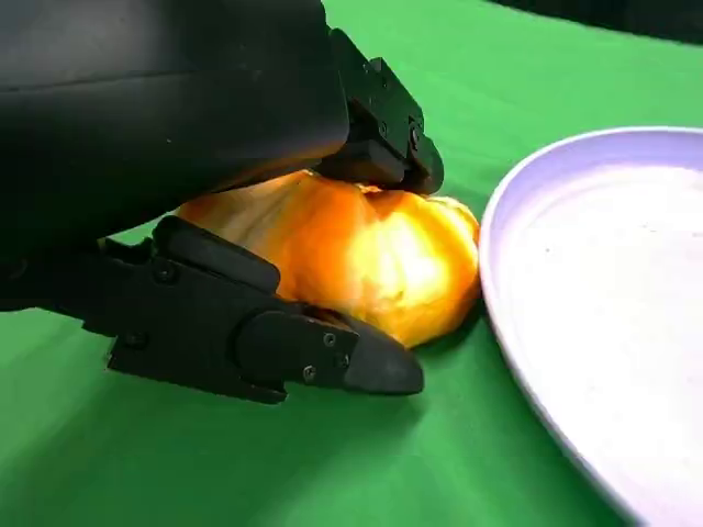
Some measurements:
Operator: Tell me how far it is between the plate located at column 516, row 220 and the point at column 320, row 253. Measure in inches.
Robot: Approx. 3.7 inches.
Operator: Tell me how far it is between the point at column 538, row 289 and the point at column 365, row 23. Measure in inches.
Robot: Approx. 13.0 inches.
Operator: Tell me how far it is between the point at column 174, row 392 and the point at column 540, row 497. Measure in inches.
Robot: Approx. 4.1 inches.
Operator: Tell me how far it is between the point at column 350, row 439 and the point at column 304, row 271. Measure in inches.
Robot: Approx. 1.9 inches.
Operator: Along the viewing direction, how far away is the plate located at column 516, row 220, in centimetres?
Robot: Approx. 17.2 centimetres.
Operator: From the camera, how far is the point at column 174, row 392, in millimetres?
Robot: Approx. 126 millimetres.
